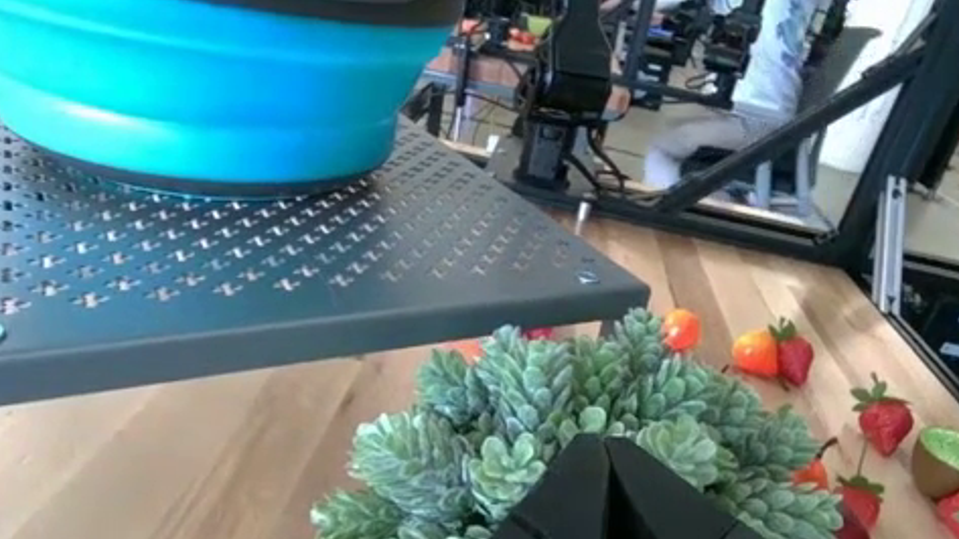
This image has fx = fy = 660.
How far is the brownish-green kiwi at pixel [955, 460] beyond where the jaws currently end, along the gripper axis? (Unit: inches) about 10.6 in
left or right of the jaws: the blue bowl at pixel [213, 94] left
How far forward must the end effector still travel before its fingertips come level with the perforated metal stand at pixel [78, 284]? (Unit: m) about 0.077 m
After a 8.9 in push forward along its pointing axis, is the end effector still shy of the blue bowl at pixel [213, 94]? no
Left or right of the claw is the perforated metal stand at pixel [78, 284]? left
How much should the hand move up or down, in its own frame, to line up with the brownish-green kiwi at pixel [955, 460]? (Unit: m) down 0.143 m
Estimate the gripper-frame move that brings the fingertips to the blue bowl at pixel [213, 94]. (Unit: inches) left 4.4 in, up 2.6 in and forward 4.9 in
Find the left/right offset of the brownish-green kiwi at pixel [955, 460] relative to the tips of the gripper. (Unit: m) right 0.252 m
